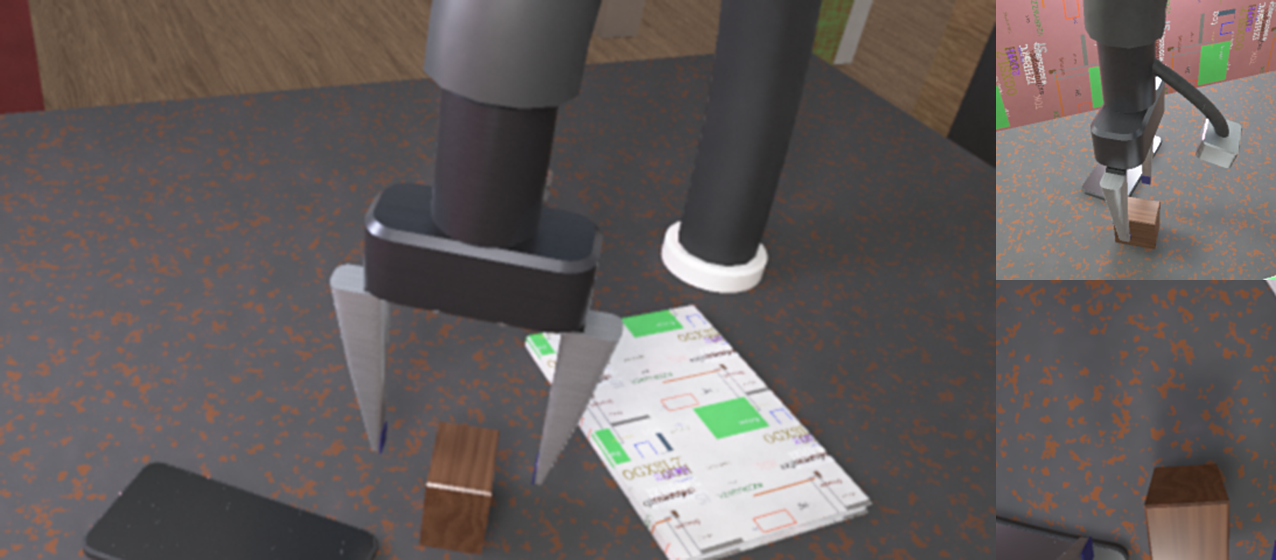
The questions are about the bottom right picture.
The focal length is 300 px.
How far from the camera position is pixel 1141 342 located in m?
0.170

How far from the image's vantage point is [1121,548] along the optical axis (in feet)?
0.623

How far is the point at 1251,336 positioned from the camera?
16.0 cm

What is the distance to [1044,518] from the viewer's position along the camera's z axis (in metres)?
0.201

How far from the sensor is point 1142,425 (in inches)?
7.01

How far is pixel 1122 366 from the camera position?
174 millimetres

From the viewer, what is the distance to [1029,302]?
6.93 inches
